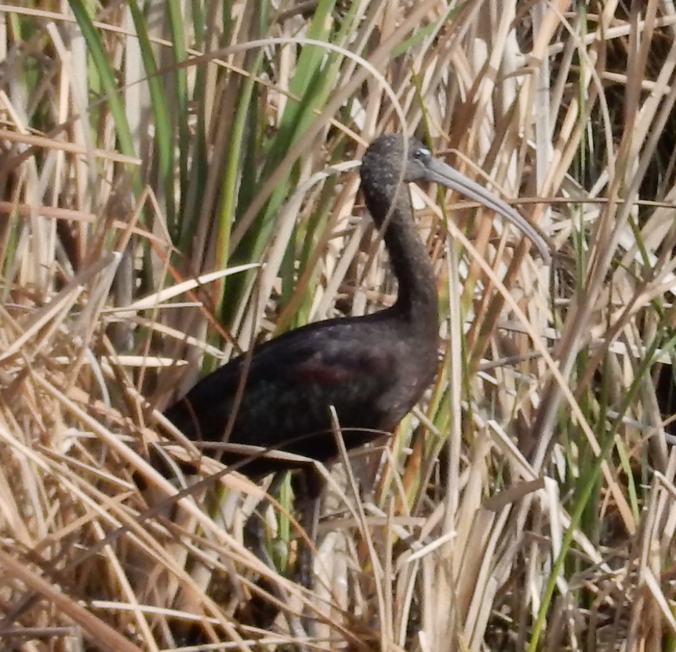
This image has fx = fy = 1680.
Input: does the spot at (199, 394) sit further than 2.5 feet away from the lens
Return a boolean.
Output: true
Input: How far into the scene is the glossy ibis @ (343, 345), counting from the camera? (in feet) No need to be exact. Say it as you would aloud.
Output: five feet
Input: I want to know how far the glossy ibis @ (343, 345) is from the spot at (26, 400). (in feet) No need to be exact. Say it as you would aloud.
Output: one foot
